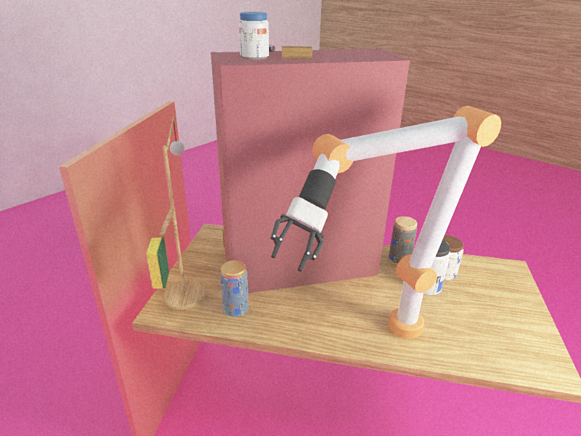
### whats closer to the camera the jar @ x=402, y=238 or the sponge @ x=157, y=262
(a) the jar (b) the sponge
(b) the sponge

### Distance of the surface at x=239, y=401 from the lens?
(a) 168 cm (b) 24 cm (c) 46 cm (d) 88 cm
(a) 168 cm

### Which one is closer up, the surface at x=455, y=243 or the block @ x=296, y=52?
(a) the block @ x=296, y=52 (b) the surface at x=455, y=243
(a) the block @ x=296, y=52

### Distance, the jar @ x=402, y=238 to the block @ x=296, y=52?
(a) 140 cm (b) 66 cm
(b) 66 cm

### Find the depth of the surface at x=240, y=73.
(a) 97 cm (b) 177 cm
(a) 97 cm

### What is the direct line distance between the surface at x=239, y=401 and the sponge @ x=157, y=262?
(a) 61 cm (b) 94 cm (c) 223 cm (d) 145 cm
(b) 94 cm

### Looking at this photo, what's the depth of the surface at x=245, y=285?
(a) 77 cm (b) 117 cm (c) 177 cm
(b) 117 cm

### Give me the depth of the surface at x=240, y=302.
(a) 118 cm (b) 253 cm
(a) 118 cm

